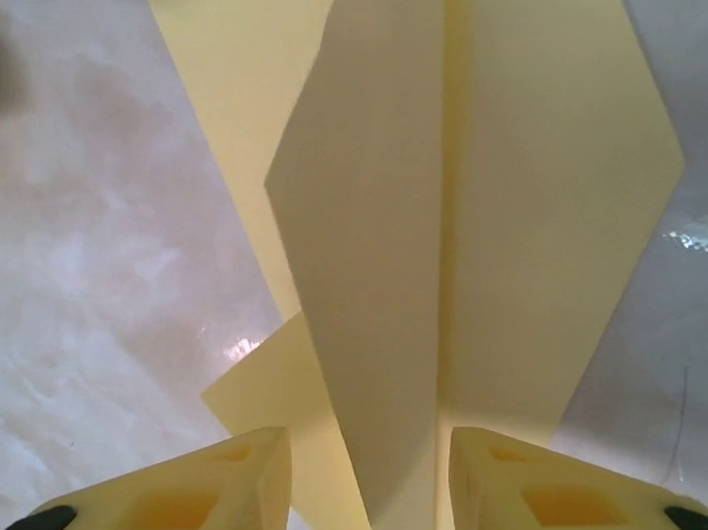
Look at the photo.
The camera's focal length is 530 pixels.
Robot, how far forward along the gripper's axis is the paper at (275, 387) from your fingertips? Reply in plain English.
That'd be 3.7 cm.
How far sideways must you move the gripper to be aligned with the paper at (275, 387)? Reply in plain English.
It comes to 2.4 cm left.
